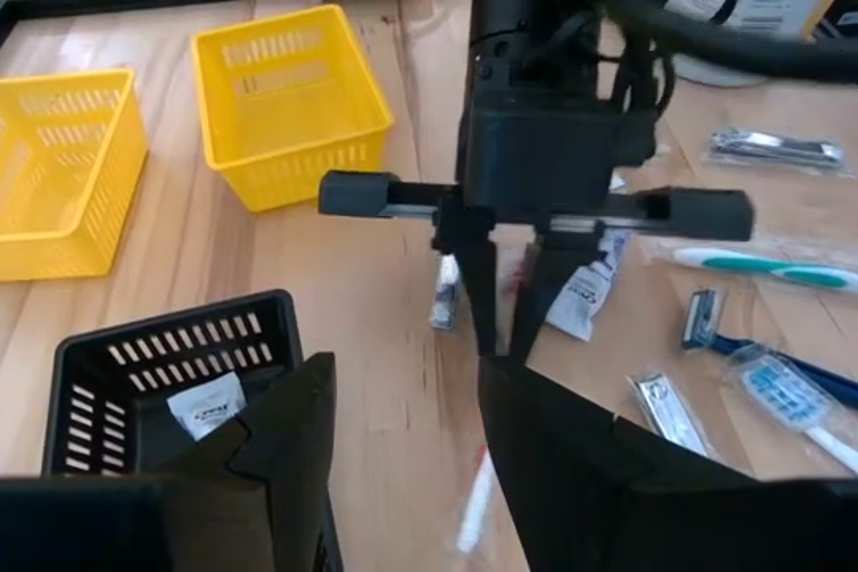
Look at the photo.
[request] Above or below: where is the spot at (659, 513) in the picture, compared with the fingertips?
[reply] In the picture, the spot at (659, 513) is below the fingertips.
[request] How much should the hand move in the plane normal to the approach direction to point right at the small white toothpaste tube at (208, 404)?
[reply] Aligning the claw with the small white toothpaste tube at (208, 404) in the end effector's frame takes 8.8 cm left and 8.6 cm down.
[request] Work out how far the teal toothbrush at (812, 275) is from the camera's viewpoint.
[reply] The camera sees the teal toothbrush at (812, 275) at a depth of 28.3 cm.
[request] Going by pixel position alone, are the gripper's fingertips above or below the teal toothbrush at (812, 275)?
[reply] In the picture, the gripper's fingertips are below the teal toothbrush at (812, 275).
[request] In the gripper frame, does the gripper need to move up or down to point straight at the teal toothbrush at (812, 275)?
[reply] In the gripper frame, pointing straight at the teal toothbrush at (812, 275) requires the gripper to move down.
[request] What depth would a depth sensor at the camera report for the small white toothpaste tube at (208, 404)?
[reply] The small white toothpaste tube at (208, 404) is at a depth of 25.8 cm.
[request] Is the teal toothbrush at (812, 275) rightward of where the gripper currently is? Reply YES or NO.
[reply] YES
